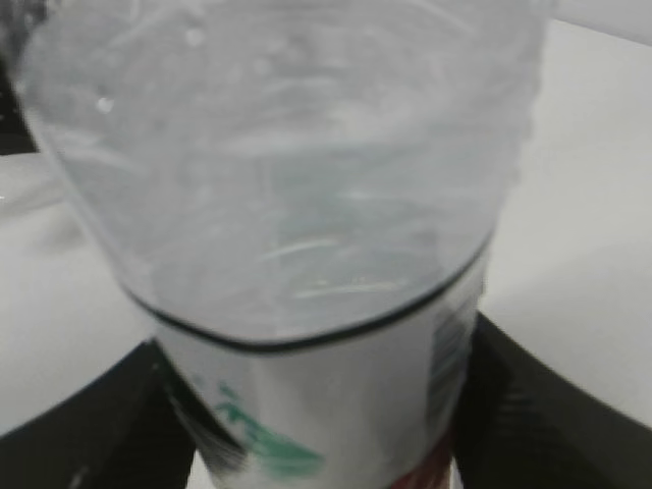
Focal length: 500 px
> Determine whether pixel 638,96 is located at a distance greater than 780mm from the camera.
No
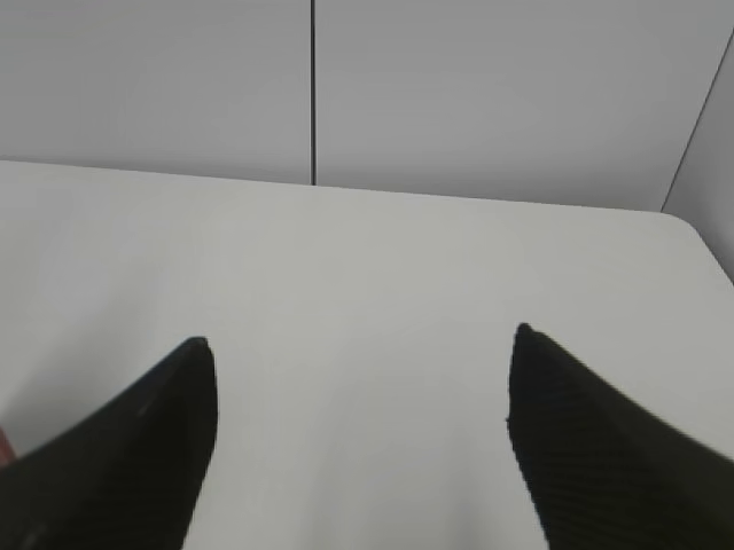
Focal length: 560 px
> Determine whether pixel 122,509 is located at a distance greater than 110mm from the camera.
No
